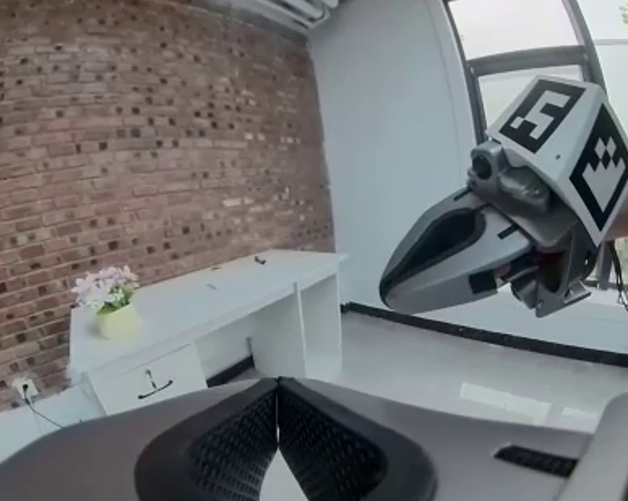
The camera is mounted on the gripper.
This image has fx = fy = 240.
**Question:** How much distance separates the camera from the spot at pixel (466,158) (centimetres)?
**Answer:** 149.9 centimetres

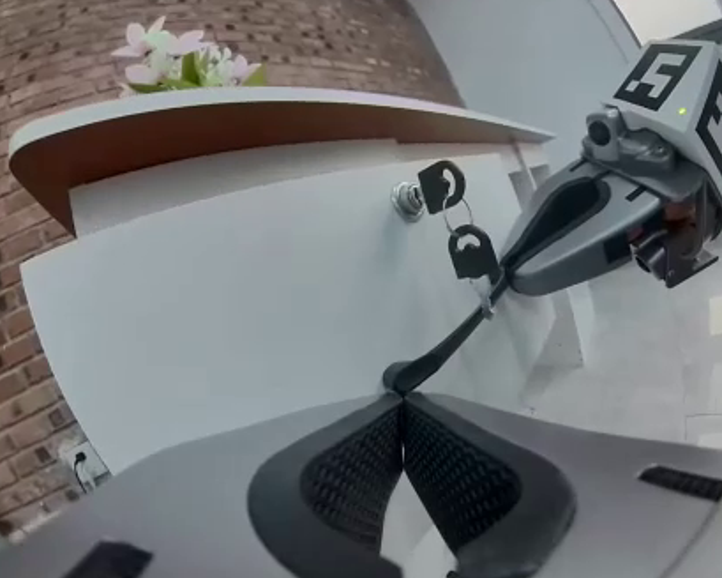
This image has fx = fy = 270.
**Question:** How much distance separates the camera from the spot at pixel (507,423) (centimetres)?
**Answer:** 7.5 centimetres

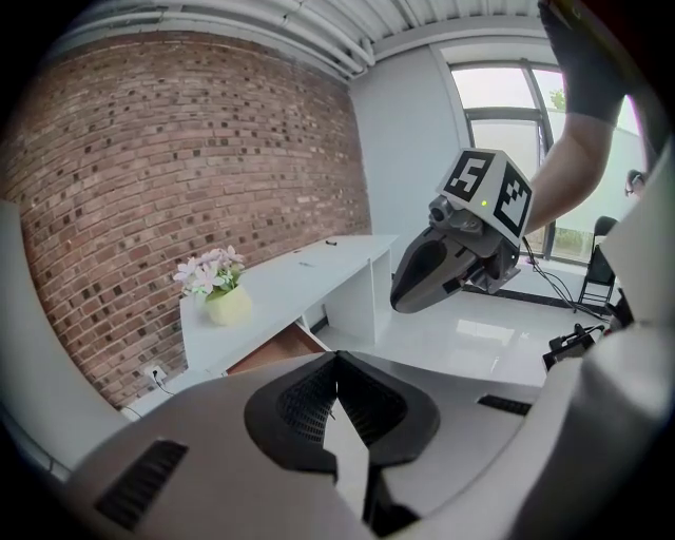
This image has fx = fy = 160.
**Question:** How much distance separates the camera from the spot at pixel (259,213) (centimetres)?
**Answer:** 92.5 centimetres

